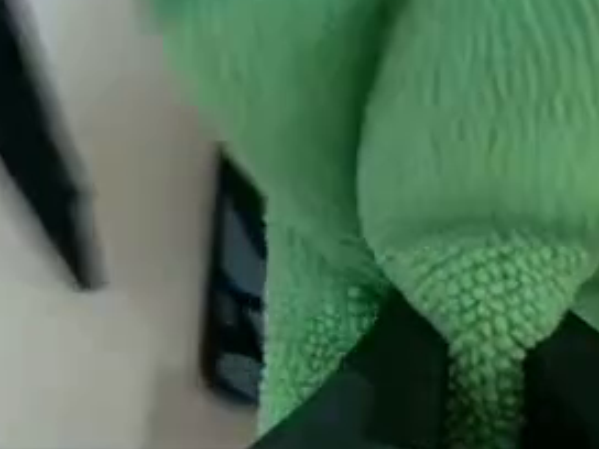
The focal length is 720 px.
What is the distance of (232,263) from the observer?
13.4cm

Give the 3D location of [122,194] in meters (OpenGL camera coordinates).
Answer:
(-0.032, 0.006, -0.138)

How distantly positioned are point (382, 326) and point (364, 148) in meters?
0.021

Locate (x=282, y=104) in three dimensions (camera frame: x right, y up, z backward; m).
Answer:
(-0.002, 0.015, -0.090)

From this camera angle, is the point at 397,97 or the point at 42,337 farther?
the point at 42,337

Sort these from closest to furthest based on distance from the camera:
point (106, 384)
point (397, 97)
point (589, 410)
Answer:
point (589, 410), point (397, 97), point (106, 384)

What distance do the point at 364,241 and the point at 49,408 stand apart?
0.070m

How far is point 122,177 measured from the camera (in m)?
0.139

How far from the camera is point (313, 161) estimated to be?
9.2cm

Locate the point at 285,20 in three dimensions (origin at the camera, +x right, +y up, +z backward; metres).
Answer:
(-0.002, 0.025, -0.087)

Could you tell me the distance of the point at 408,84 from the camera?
8.1 centimetres

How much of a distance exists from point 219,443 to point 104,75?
72 millimetres

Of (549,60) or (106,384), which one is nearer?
(549,60)

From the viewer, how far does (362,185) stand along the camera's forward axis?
8.7 centimetres

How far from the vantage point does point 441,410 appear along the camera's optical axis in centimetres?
7.0

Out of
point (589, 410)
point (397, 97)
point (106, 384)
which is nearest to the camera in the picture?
point (589, 410)

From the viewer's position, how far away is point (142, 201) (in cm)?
13.7

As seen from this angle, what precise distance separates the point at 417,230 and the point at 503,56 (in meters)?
0.022

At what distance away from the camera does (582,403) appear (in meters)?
0.063

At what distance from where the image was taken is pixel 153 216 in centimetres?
13.6

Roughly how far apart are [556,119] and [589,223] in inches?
0.50

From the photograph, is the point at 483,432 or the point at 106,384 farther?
the point at 106,384

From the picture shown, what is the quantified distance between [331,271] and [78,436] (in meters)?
0.060
